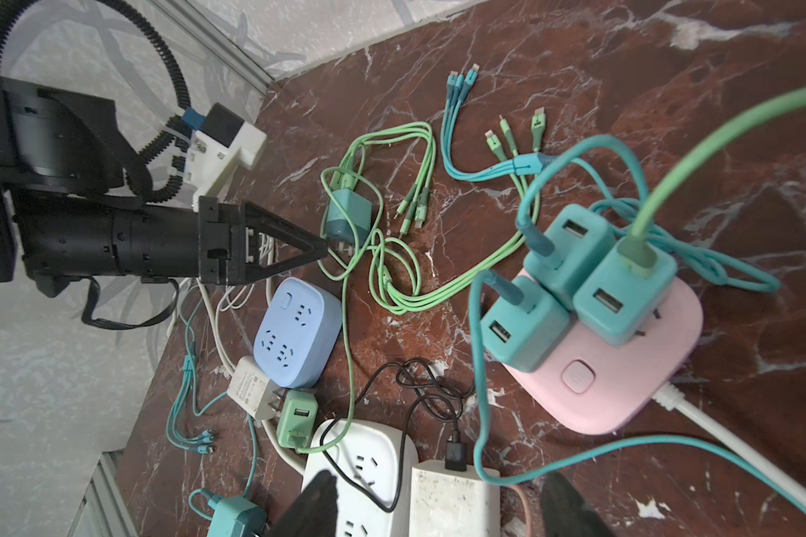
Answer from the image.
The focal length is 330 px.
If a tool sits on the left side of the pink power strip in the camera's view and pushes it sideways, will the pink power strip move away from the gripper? Yes.
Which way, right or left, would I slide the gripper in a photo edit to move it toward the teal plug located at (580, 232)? Right.
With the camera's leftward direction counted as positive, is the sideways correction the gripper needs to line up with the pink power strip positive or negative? Negative.
